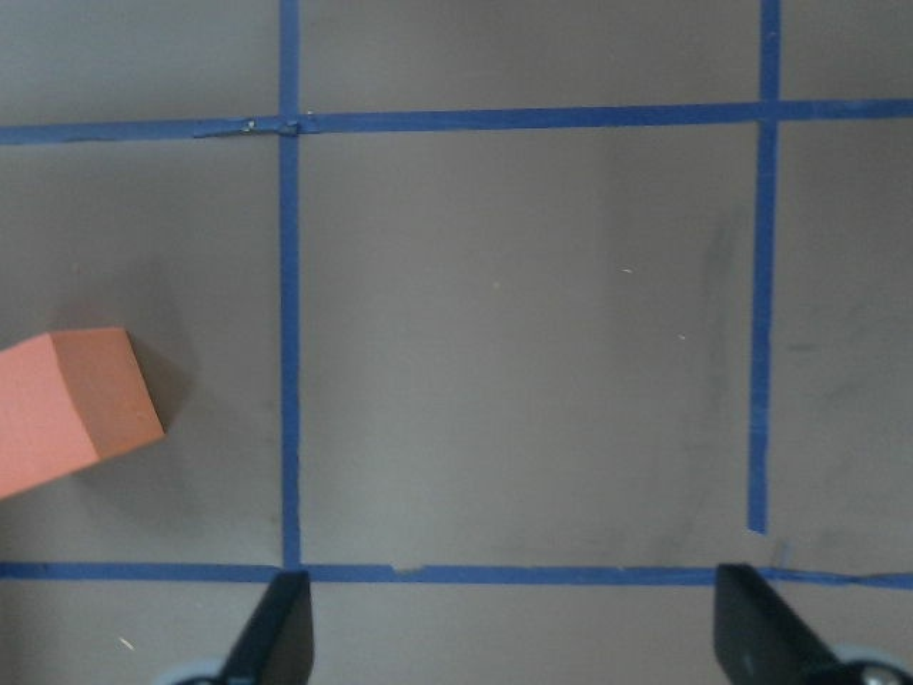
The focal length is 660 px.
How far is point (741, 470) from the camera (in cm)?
34.1
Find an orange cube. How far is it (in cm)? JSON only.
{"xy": [77, 407], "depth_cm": 29.8}
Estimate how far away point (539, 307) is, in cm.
34.2
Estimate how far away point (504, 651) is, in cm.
35.4
